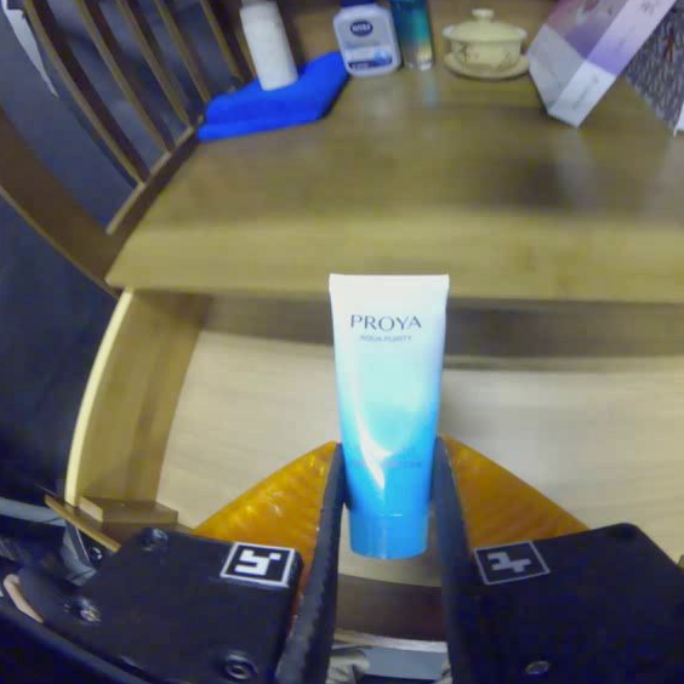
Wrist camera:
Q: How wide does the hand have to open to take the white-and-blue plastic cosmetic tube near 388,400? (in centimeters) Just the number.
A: 3.3
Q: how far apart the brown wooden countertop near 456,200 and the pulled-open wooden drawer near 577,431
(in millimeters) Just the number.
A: 207
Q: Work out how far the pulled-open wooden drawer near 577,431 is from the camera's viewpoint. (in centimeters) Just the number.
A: 24.7
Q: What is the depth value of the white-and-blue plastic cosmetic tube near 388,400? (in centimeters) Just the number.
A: 12.1
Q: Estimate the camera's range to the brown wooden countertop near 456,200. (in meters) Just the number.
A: 0.231
